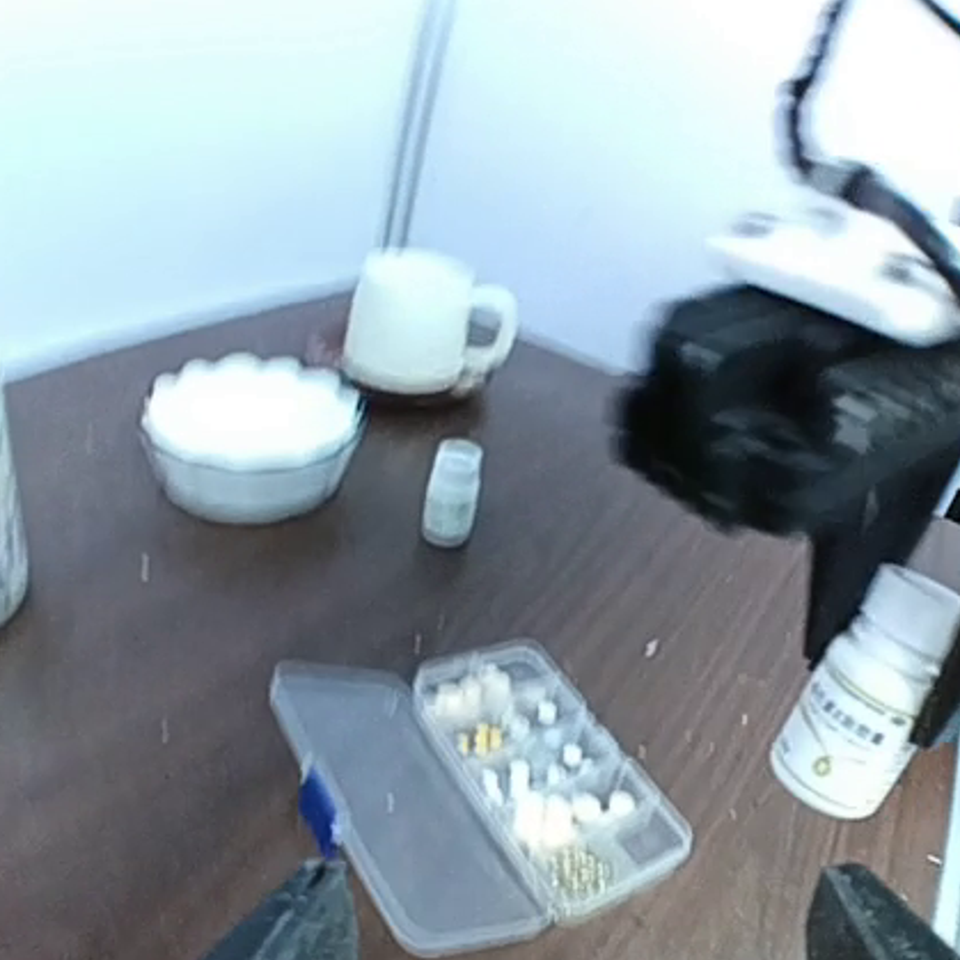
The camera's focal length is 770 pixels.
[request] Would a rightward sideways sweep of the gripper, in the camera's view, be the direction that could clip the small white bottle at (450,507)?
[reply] no
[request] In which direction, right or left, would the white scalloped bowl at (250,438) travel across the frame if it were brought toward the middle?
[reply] right
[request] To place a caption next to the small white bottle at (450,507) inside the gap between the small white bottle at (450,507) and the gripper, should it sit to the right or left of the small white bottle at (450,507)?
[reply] right
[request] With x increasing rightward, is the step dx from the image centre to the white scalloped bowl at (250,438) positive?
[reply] no
